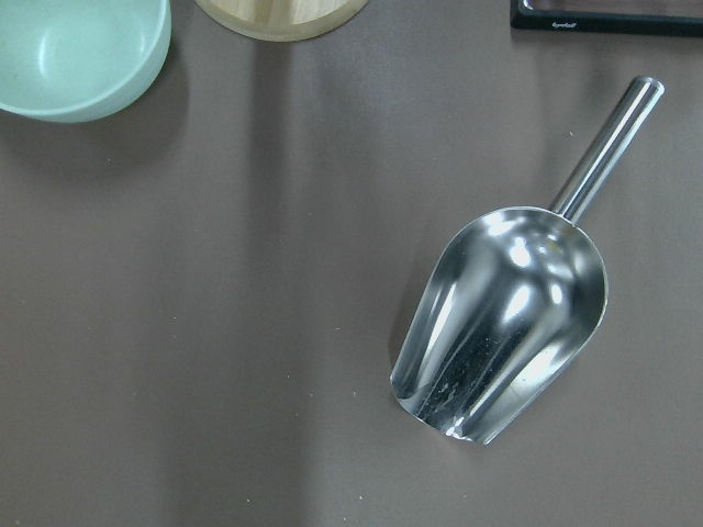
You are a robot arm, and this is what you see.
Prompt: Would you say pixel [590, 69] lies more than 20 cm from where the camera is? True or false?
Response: true

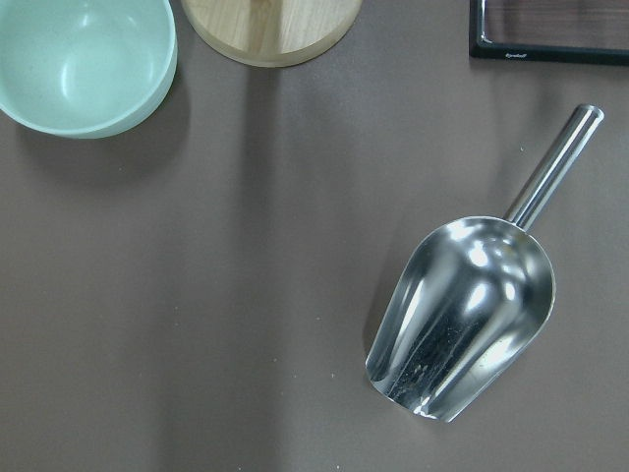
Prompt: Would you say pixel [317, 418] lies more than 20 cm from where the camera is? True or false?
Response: true

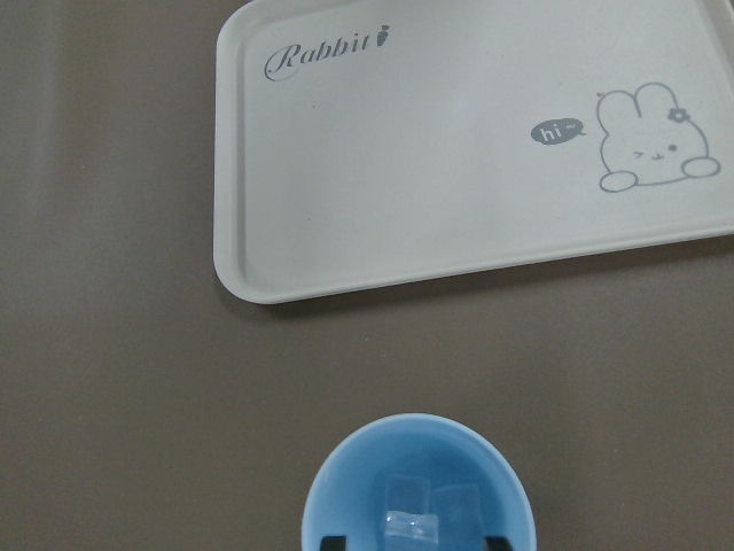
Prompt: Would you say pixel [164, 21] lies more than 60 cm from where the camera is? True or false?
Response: false

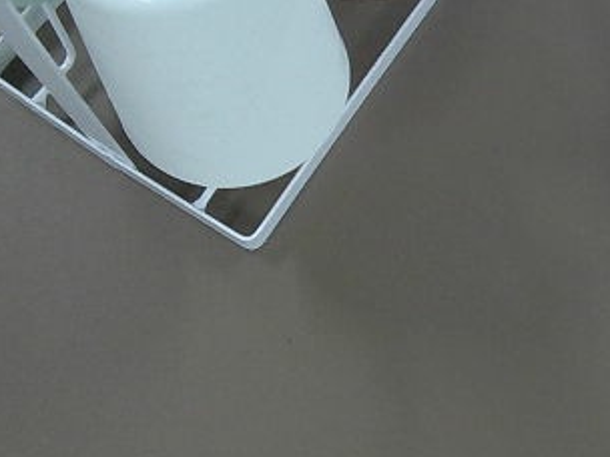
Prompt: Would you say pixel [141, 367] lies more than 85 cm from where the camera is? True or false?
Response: false

